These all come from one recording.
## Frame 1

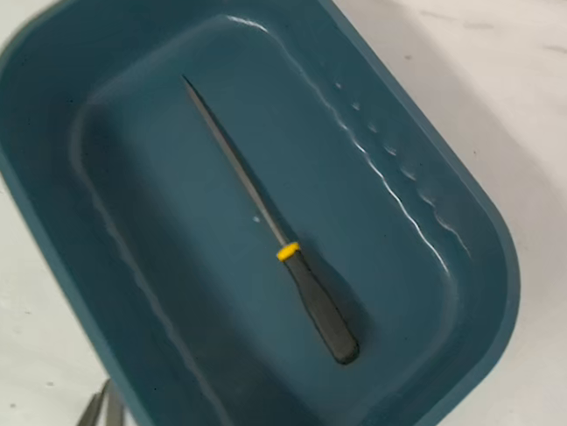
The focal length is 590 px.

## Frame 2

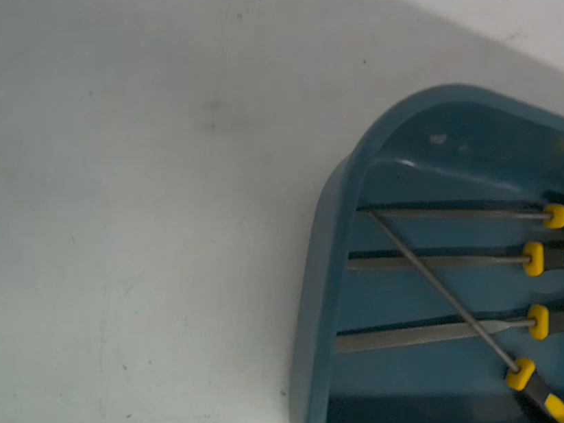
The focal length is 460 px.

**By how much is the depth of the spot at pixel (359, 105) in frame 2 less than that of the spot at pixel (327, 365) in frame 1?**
0.090 m

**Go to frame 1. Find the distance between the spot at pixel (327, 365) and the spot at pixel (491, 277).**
about 0.091 m

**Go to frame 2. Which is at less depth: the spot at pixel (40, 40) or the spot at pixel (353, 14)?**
the spot at pixel (40, 40)

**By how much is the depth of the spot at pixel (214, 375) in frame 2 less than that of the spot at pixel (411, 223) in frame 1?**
0.116 m

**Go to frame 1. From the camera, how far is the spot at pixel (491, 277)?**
about 0.263 m

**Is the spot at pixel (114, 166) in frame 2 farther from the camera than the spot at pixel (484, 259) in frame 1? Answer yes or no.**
no

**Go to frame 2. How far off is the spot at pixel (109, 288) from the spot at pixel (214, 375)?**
about 0.049 m

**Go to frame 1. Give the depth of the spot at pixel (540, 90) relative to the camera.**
about 0.325 m

